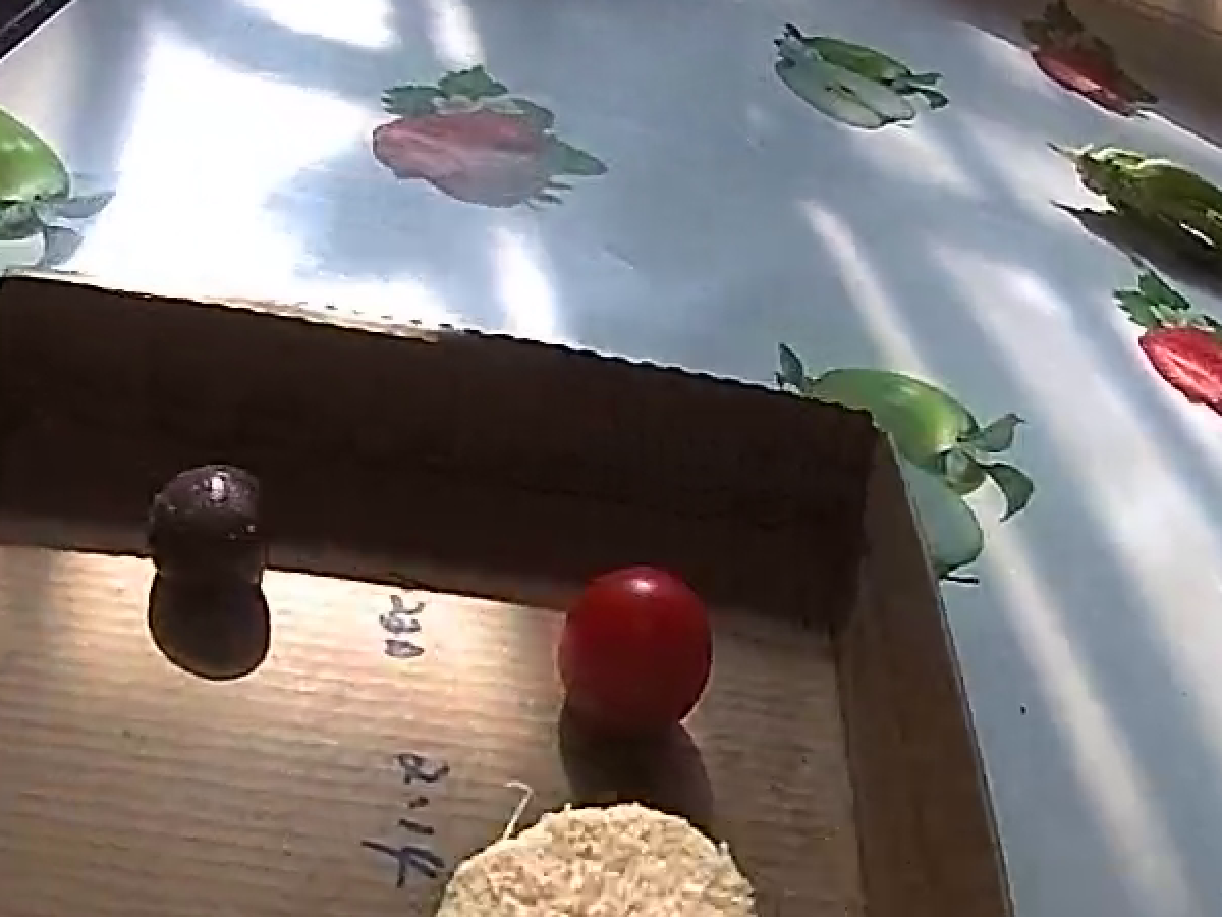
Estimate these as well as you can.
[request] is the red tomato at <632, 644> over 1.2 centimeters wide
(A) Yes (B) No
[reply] A
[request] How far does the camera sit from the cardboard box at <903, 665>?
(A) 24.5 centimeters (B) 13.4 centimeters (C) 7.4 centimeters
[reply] A
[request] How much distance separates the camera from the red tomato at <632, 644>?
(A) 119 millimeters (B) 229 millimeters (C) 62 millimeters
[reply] B
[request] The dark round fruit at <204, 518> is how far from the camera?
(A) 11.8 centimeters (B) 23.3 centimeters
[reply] B
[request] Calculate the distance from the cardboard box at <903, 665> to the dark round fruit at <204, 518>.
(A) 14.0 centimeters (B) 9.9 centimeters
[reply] A
